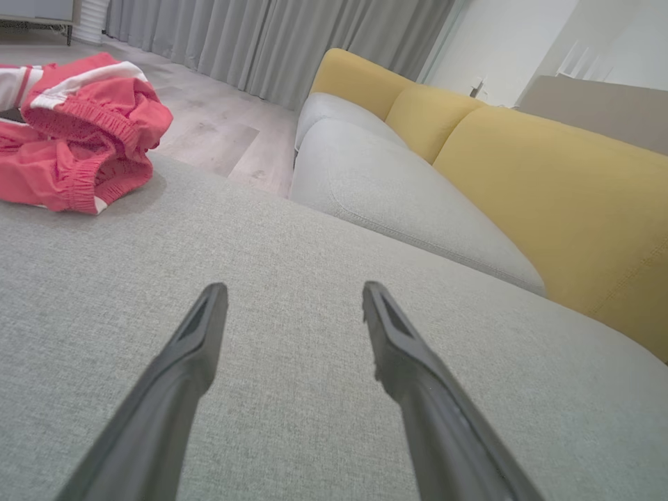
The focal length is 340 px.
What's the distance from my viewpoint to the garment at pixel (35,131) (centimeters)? Estimated at 27.3 cm.
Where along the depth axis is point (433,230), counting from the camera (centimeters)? Depth: 72.9 cm.
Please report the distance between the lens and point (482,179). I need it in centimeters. I'd say 128.2 cm.
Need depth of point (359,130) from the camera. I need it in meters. That's 1.423 m.
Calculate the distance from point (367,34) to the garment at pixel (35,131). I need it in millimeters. Somewhere around 3740 mm.
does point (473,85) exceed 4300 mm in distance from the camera no
